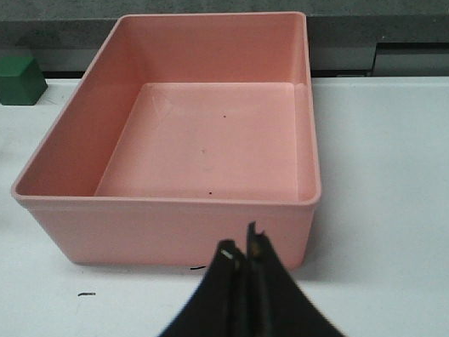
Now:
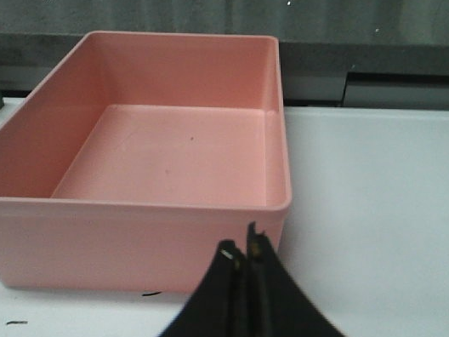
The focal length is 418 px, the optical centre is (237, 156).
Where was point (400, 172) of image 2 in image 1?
[427, 145]
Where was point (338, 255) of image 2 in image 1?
[365, 230]
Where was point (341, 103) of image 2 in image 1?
[370, 72]
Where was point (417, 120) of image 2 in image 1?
[446, 88]
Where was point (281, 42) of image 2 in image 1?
[309, 17]
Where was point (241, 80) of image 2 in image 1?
[269, 55]
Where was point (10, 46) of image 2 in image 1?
[48, 31]
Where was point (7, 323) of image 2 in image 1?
[79, 295]
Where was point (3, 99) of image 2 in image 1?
[46, 81]
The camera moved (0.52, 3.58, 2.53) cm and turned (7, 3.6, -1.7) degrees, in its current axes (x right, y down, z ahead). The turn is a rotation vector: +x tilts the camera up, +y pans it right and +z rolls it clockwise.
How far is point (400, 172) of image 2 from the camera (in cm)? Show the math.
Match in image 1: (427, 145)
Lens distortion: small
Corrected for the turn = (427, 145) rotated by (-7, -3.6, 1.7) degrees = (396, 201)
Disparity in y = 201 - 172 = 29 px
Pixels from centre = 201 - 156 = 45 px
Depth = (focal length · move down - pixels from centre · move ahead) / disparity = (418 · 3.58 - 45 · 2.53) / 29 = (1496.44 - 113.85) / 29 = 1382.59 / 29 = 47.7 cm
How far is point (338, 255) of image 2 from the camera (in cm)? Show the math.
Match in image 1: (365, 230)
Lens distortion: small
Corrected for the turn = (365, 230) rotated by (-7, -3.6, 1.7) degrees = (337, 286)
Disparity in y = 286 - 255 = 31 px
Pixels from centre = 286 - 156 = 130 px
Depth = (focal length · move down - pixels from centre · move ahead) / disparity = (418 · 3.58 - 130 · 2.53) / 31 = (1496.44 - 328.9) / 31 = 1167.54 / 31 = 37.7 cm
